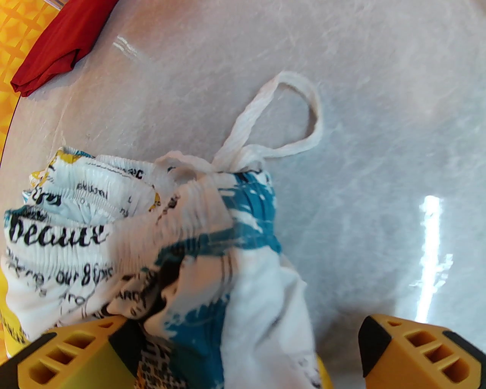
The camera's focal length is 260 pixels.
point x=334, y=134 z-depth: 11.1 centimetres
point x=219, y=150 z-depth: 12.7 centimetres
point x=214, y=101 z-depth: 13.1 centimetres
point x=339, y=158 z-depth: 10.9 centimetres
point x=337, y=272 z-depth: 10.4 centimetres
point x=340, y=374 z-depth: 9.7 centimetres
